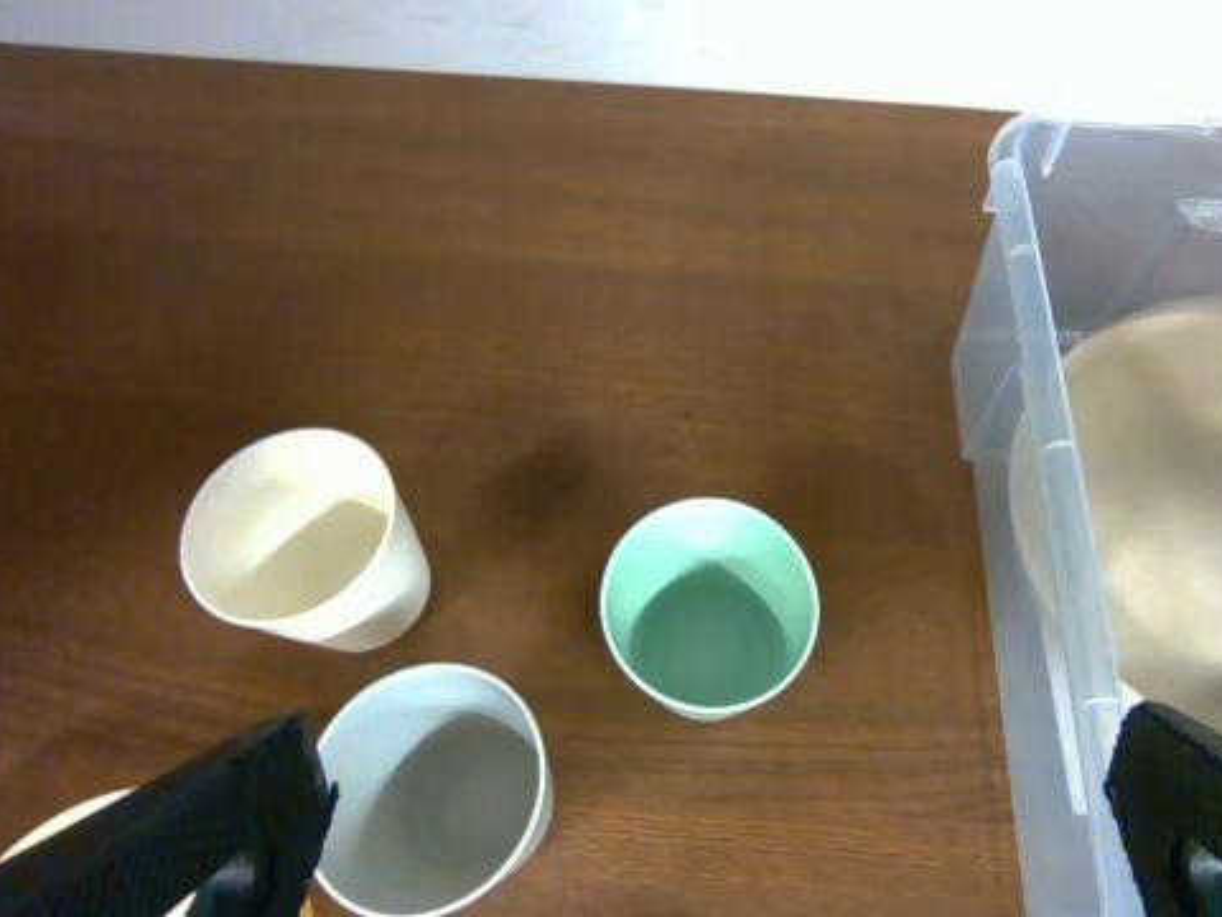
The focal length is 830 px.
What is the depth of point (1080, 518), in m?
0.25
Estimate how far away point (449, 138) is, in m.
0.51
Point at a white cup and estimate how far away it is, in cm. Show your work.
Position in the image: (304, 556)
Edge pixels: (287, 635), (338, 432)
Size in the image = √((338 - 287)² + (635 - 432)²) = 209 px
Actual size ≈ 7.8 cm
Depth = focal length × actual size / size in the image = 830 × 7.8 / 209 = 31.0 cm
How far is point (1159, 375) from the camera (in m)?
0.37
